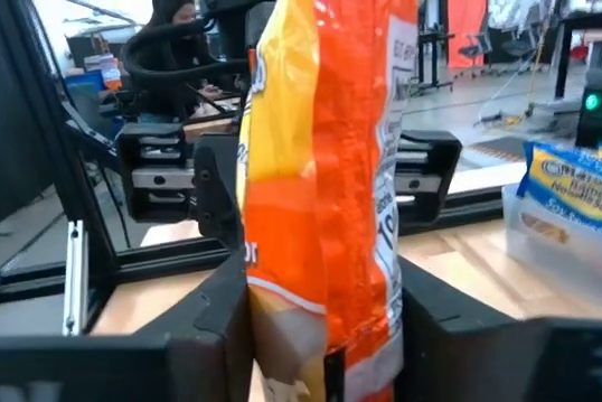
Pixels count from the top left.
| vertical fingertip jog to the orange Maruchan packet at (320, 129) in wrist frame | 4.5 centimetres up |
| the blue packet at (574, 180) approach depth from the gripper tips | 24.9 centimetres |
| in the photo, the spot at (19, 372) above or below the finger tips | below |
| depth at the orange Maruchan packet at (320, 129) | 6.5 centimetres |
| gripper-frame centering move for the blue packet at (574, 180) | 29.3 centimetres right; 5.1 centimetres down |
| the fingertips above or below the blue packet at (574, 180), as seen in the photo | below |
